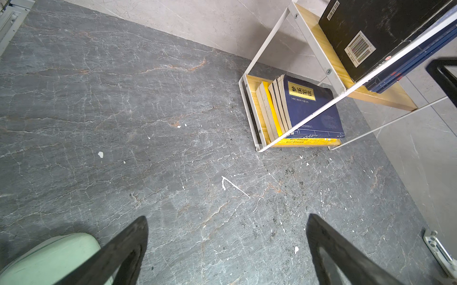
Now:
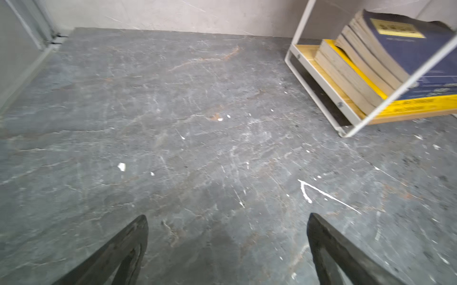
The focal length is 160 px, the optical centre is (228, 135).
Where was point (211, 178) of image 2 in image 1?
[166, 169]
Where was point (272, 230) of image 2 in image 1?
[198, 203]
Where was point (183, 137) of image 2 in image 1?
[149, 137]
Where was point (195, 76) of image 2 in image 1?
[164, 83]
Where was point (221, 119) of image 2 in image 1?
[179, 126]
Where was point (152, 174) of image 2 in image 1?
[124, 162]
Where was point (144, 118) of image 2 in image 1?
[118, 117]
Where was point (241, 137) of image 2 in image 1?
[192, 143]
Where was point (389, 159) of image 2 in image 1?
[278, 168]
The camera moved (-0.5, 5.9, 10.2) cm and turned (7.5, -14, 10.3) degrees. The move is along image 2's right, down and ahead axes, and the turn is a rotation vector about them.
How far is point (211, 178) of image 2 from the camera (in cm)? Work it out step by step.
Match in image 1: (166, 169)
Lens distortion: small
Corrected for the turn = (166, 169) rotated by (-7.5, 14, -10.3) degrees = (215, 196)
Parallax in y = 196 - 178 = 18 px
Pixels from centre = 196 - 135 = 61 px
Depth = (focal length * move down - pixels from centre * move ahead) / parallax = (160 * 5.9 - 61 * 10.2) / 18 = (944 - 622.2) / 18 = 321.8 / 18 = 17.9 cm
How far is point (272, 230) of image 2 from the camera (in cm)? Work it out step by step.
Match in image 1: (198, 203)
Lens distortion: small, but non-square pixels can throw off triangulation
Depth: about 15.4 cm
